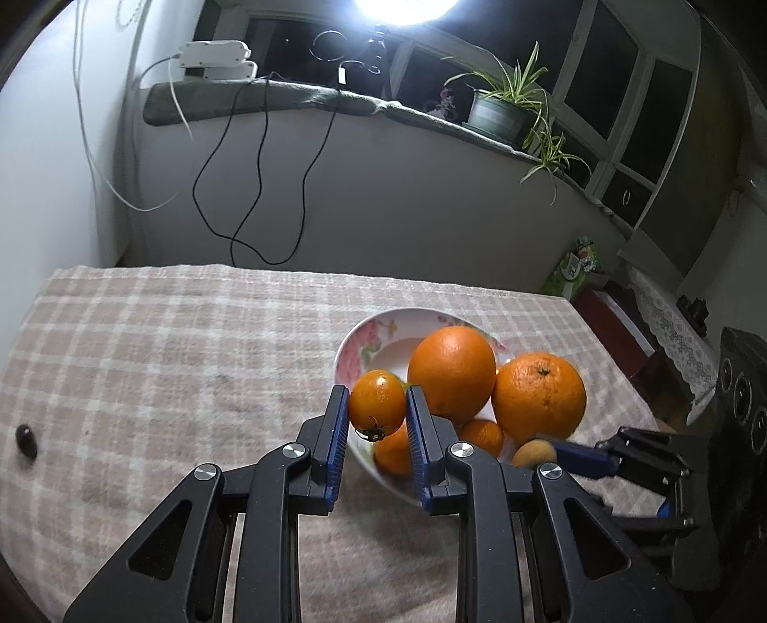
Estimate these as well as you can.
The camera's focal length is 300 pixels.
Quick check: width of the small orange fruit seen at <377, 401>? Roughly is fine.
It measures about 2 centimeters.
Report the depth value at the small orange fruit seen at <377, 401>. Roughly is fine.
Roughly 11 centimeters from the viewpoint.
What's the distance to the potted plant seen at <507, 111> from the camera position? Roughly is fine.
About 50 centimeters.
